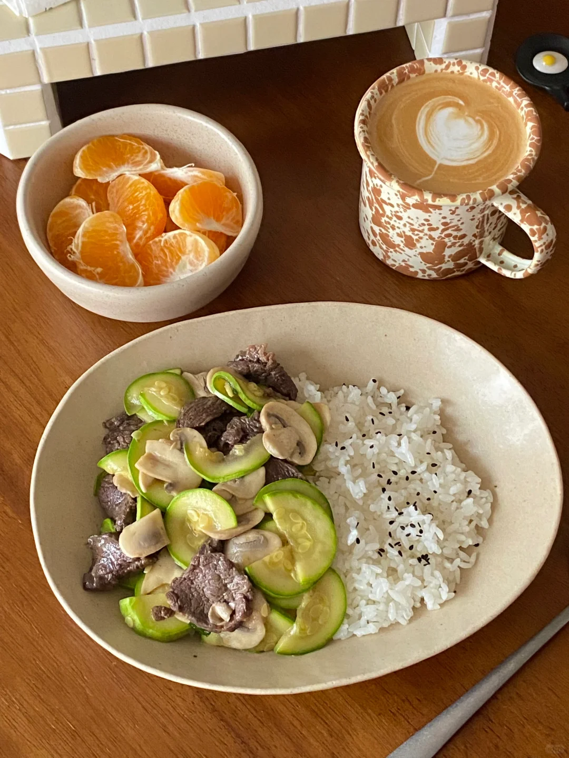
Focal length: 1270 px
1. Give me the width of the speckled ceramic mug, please.
1. 17.7 cm
2. 9.7 cm
3. 5.4 cm
4. 32.2 cm
2
2. Does the width of the large oval ceramic plate exceed 60 cm?
1. No
2. Yes
1
3. Can you estimate how long the peeled citrus segment at 115,158 is?
1. 4.5 cm
2. 19.0 cm
3. 9.3 cm
1
4. Nearer to camera: the peeled citrus segment at 115,158, or the stir-fried beef and vegetable?
1. the stir-fried beef and vegetable
2. the peeled citrus segment
1
5. Would you mind estimating how wide the stir-fried beef and vegetable is?
1. 8.8 cm
2. 12.9 cm
2
6. Can I get the width of the peeled citrus segment at 115,158, in cm?
2.3 cm
